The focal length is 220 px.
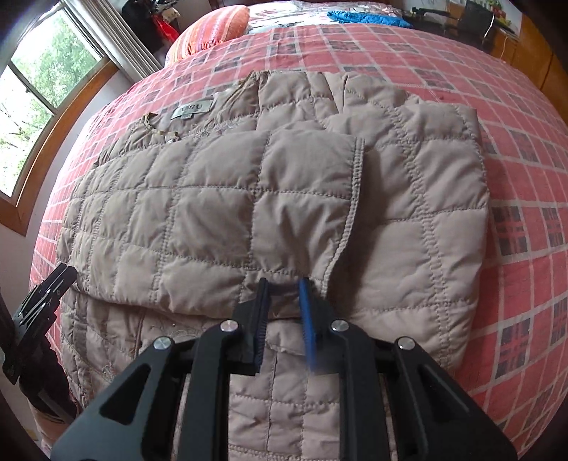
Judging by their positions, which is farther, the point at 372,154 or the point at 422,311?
the point at 372,154

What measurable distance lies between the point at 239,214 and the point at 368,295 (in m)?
0.087

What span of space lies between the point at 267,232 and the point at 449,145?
13.6 centimetres

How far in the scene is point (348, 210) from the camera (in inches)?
4.53

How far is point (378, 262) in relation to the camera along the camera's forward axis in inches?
4.52

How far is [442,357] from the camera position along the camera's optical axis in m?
0.081

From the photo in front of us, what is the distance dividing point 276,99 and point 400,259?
0.670 ft

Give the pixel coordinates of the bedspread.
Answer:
(525,199)

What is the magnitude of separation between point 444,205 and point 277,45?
39.9 cm

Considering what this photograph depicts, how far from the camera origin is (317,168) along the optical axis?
0.124 m

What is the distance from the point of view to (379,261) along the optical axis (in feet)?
0.376

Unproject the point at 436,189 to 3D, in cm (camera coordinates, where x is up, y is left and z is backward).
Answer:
(2.7, -9.3, -11.0)

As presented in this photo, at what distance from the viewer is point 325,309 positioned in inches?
3.61

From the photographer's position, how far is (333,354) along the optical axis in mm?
70

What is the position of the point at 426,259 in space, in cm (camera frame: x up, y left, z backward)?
(-1.5, -7.9, -10.3)

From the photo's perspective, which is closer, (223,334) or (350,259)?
(223,334)

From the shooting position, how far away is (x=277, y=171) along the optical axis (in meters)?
0.128
